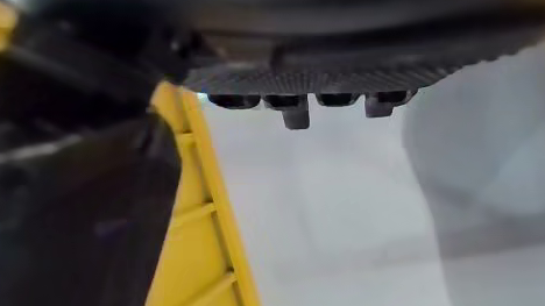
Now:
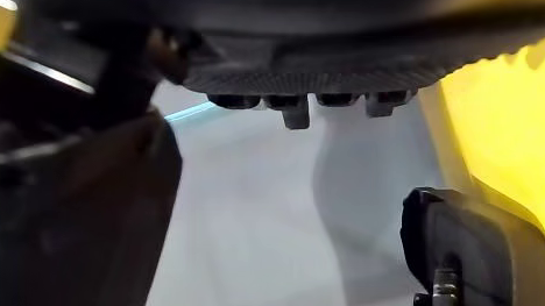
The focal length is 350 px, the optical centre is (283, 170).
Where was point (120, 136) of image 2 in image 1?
on the gripper
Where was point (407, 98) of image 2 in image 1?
on the gripper
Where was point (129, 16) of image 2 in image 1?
on the gripper
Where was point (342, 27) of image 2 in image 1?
on the gripper
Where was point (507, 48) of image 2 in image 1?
on the gripper
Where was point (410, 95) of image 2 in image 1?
on the gripper
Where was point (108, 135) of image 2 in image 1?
on the gripper
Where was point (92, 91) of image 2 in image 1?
on the gripper
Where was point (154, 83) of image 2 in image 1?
on the gripper
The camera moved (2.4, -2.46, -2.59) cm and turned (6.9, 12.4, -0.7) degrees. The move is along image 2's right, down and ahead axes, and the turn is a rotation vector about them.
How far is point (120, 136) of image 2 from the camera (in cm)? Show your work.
In image 1: it moves with the camera, so can't triangulate
Depth ≈ 6.4 cm
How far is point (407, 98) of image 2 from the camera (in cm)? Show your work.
In image 1: it moves with the camera, so can't triangulate
Depth ≈ 9.7 cm
